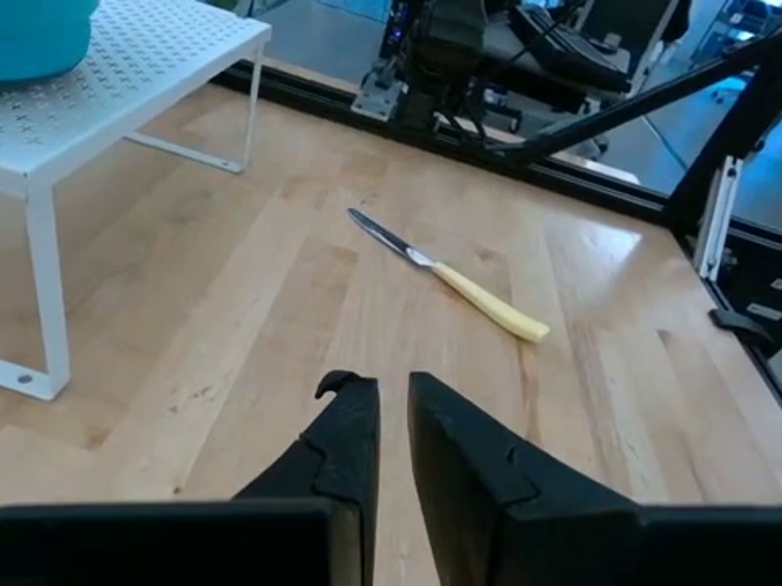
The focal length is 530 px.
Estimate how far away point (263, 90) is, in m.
0.679
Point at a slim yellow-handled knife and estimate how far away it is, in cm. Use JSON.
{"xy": [518, 324], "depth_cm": 41.6}
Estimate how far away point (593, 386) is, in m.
0.395
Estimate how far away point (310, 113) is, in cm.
68.5
